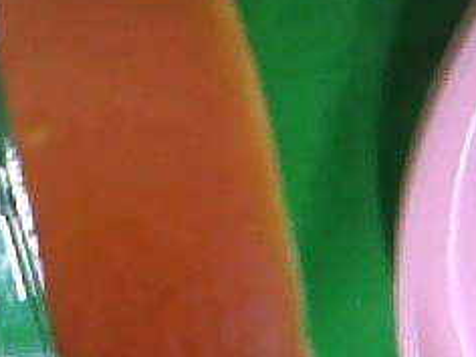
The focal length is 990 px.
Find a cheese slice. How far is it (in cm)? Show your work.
Pixel: (126, 59)
Edges: (55, 331), (298, 281)
Size in pixels = √((298 - 55)² + (331 - 281)²) = 248 px
Physical size ≈ 1.8 cm
Distance = focal length · physical size / size in pixels = 990 · 1.8 / 248 = 7.2 cm
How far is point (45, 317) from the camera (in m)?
0.215
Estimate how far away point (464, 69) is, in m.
0.170
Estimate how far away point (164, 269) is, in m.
0.071
